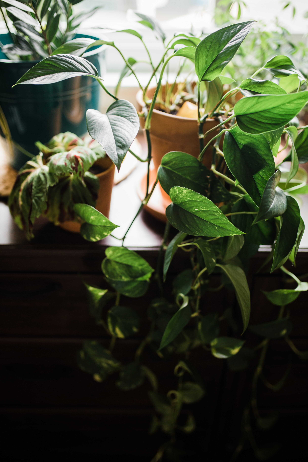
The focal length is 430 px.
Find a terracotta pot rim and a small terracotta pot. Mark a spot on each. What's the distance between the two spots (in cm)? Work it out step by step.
Terracotta pot rim: at (164, 113), depth ≈ 63.9 cm
Small terracotta pot: at (175, 134), depth ≈ 64.0 cm
Offset across the image ≈ 3.4 cm
Depth offset = 64.0 - 63.9 = 0.1 cm
Total distance = √(offset across the image² + depth offset²) = √(3.4² + 0.1²) = 3.4 cm
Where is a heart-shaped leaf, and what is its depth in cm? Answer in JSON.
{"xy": [58, 70], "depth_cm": 45.5}
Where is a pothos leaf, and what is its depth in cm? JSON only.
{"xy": [114, 129], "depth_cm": 45.2}
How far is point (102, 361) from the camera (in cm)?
73.0
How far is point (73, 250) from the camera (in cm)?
68.8
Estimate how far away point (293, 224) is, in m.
0.477
